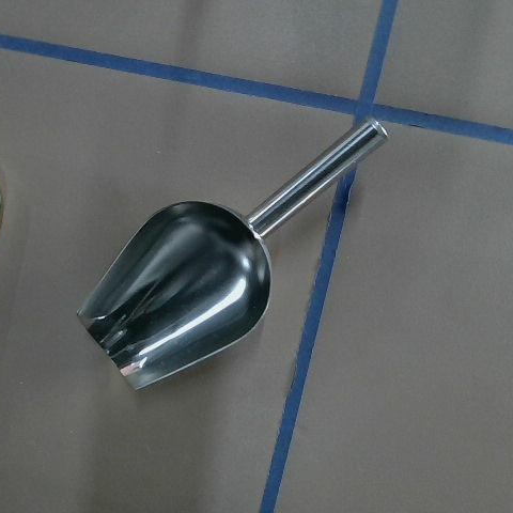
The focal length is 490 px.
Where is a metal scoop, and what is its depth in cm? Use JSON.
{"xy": [186, 289], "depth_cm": 32.8}
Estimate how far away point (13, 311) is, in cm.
37.6
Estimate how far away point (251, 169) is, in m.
0.35
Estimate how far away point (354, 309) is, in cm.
34.4
